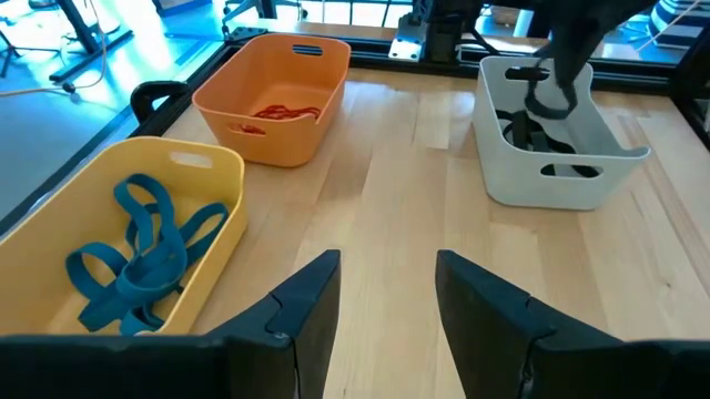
how far do I still have to push forward to be even with the pale grey basket at pixel [518, 186]
In centimeters, please. No need to be exact.

26 centimetres.

Left or right: which way must the jaws travel to line up with the pale grey basket at pixel [518, 186]?

Right.

How much reach is still needed along the approach axis to get level with the yellow basket at pixel [198, 170]? In centimeters, please. No need to be exact.

26 centimetres.

Find the left/right offset of the yellow basket at pixel [198, 170] relative to the tips of the gripper. In centimeters, please. No need to be exact.

Left 17 centimetres.

